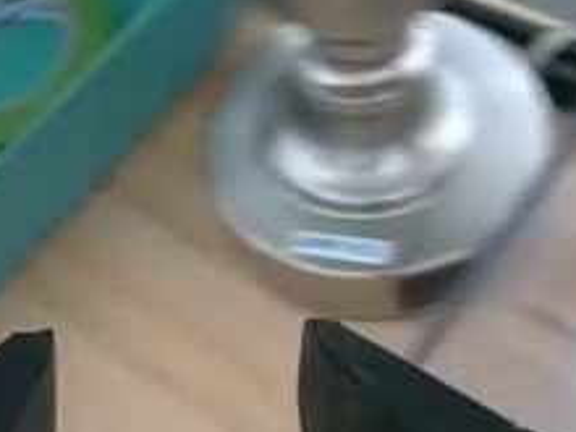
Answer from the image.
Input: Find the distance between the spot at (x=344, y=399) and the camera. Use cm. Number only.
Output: 9.1
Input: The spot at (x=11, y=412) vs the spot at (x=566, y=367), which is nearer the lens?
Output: spot at (x=11, y=412)
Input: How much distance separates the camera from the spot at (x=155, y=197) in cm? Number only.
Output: 36.9
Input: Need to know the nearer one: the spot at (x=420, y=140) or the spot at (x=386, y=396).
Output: spot at (x=386, y=396)
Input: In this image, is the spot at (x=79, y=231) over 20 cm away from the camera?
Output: Yep
